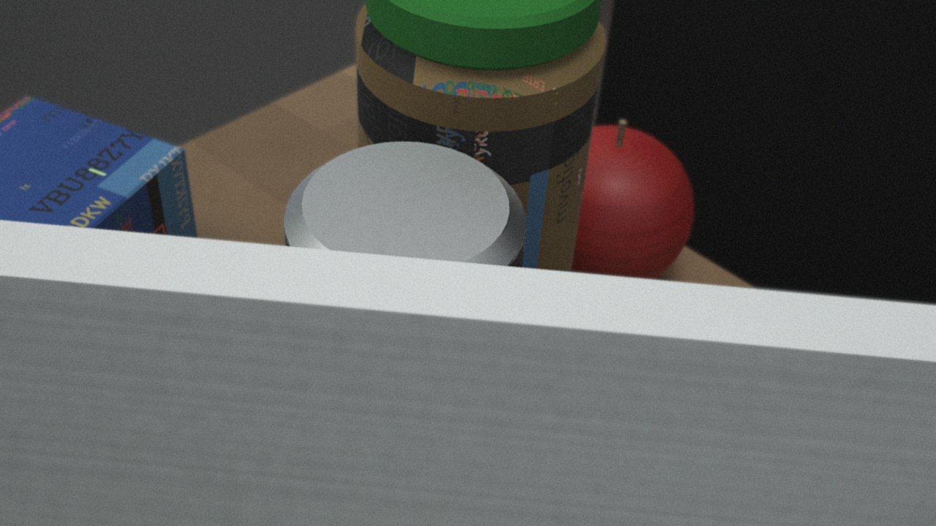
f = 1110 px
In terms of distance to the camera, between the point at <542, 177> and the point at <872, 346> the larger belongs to the point at <542, 177>.
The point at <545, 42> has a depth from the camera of 10.8 in.
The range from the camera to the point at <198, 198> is 17.7 in.
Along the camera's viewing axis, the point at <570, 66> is 11.2 in out.
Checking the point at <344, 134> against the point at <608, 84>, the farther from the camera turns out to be the point at <608, 84>.
